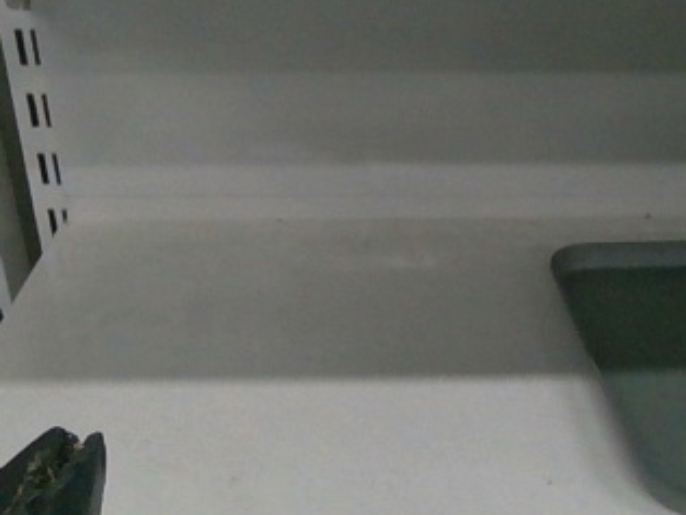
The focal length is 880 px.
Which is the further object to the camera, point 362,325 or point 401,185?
point 401,185

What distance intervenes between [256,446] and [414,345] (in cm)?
12.8

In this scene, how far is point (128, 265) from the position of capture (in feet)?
2.073

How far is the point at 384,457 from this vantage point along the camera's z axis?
17.97 inches

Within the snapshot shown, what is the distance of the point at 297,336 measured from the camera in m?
0.555

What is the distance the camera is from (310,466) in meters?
0.452

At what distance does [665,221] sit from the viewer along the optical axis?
67.4 centimetres

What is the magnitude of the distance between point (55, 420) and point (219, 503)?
11.8 centimetres

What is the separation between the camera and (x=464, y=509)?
16.68 inches

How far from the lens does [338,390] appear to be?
0.507m

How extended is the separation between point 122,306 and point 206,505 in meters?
0.198

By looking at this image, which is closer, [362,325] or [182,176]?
[362,325]

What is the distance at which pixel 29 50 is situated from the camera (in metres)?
0.629

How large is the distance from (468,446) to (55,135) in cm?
39.6

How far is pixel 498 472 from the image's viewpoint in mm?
443

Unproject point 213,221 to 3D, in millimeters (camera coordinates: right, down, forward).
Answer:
(-100, -29, 686)

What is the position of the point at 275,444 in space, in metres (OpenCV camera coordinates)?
(-0.035, 0.099, 0.468)

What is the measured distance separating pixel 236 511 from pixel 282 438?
0.182ft

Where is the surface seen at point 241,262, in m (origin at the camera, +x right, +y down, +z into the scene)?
(-0.072, 0.003, 0.634)

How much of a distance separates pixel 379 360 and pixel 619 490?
6.36 inches
